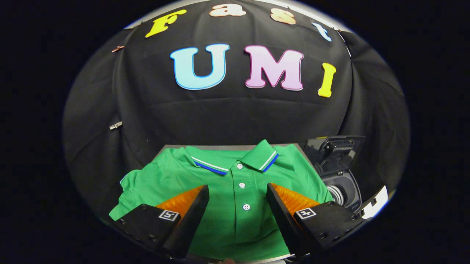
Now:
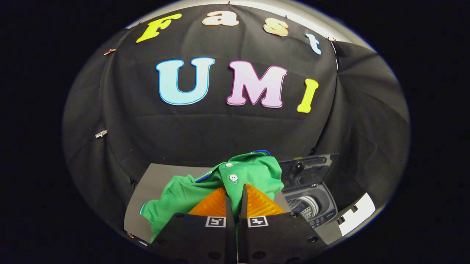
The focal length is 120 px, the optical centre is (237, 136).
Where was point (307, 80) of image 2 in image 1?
[324, 64]
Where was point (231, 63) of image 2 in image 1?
[246, 47]
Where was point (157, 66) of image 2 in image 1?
[171, 55]
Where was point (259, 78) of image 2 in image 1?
[276, 61]
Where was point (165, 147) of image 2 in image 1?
[183, 135]
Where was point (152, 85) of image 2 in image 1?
[167, 74]
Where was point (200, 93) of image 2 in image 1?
[218, 77]
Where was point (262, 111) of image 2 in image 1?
[283, 94]
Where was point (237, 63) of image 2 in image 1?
[252, 47]
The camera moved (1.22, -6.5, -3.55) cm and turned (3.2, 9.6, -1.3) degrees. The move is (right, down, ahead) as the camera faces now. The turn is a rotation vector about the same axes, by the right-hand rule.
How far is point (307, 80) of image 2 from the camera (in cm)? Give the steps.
Match in image 1: (324, 64)
Lens distortion: too large to triangulate
Depth ~ 65.8 cm
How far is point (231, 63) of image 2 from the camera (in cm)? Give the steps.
Match in image 1: (246, 47)
Lens distortion: too large to triangulate
Depth ~ 53.6 cm
